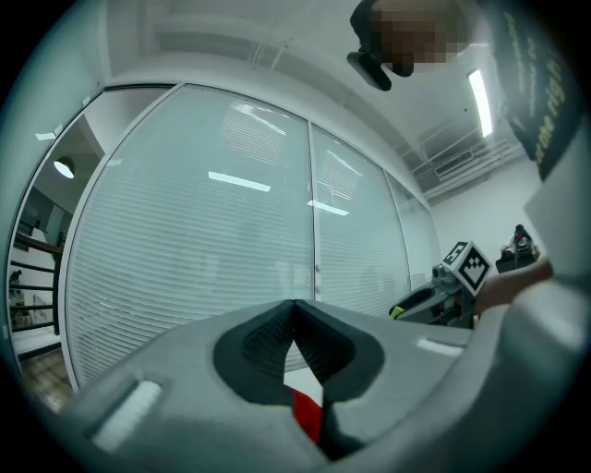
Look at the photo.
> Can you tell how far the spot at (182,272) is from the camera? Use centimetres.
approx. 38.3 centimetres
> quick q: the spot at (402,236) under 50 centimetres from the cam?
no
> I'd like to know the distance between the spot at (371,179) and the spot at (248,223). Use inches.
approx. 46.5 inches
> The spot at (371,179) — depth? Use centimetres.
approx. 115.4 centimetres
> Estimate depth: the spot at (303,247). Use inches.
approx. 24.8 inches
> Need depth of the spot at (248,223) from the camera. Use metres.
approx. 0.543 metres
